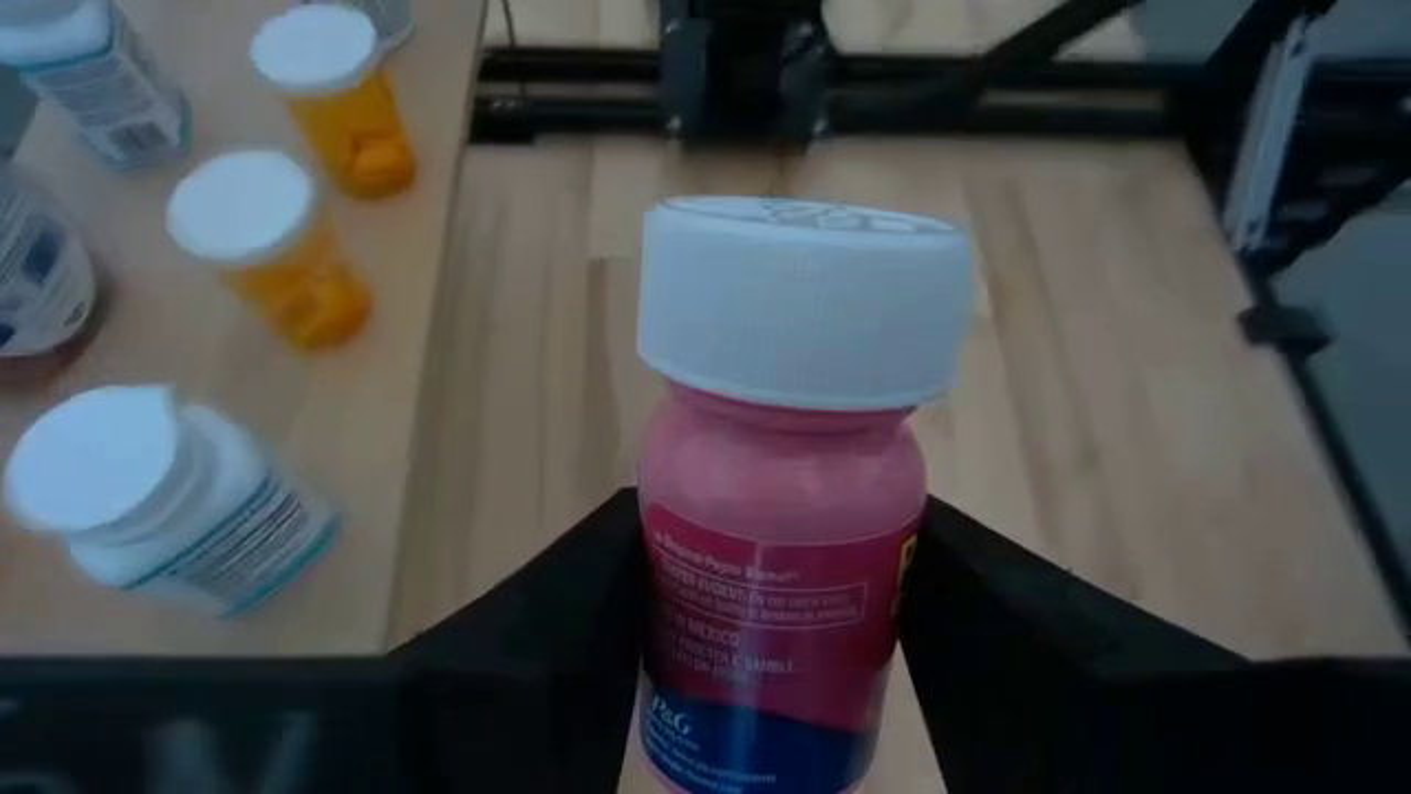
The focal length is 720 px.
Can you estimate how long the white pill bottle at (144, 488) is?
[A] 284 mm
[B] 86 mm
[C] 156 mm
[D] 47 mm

B

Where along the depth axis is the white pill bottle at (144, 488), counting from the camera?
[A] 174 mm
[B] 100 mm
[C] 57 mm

A

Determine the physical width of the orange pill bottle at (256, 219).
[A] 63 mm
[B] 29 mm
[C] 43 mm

C

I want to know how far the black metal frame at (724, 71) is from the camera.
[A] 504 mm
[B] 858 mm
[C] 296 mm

A

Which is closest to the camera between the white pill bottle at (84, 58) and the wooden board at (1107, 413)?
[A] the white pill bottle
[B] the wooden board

A

